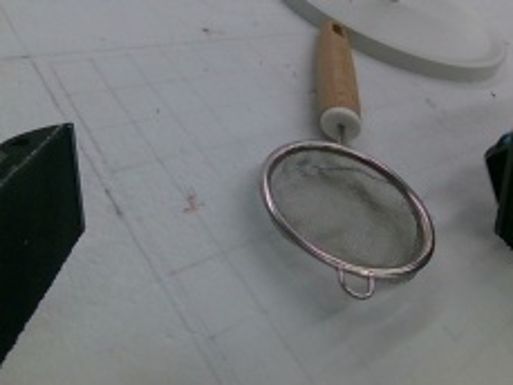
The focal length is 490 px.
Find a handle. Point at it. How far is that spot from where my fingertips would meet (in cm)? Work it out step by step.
Where the fingertips would meet: at (286, 152), depth ≈ 11.2 cm
Handle: at (339, 101), depth ≈ 22.8 cm
Ahead = object depth − fingertip depth = 22.8 − 11.2 = 11.6 cm
Right of the fingertips ≈ 3.6 cm
Down from the fingertips ≈ -1.7 cm
Distance = √(ahead² + right² + down²) = √(11.6² + 3.6² + (-1.7)²) = 12.3 cm
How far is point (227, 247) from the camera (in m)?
0.165
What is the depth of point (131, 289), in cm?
14.1
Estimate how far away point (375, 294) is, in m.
0.168
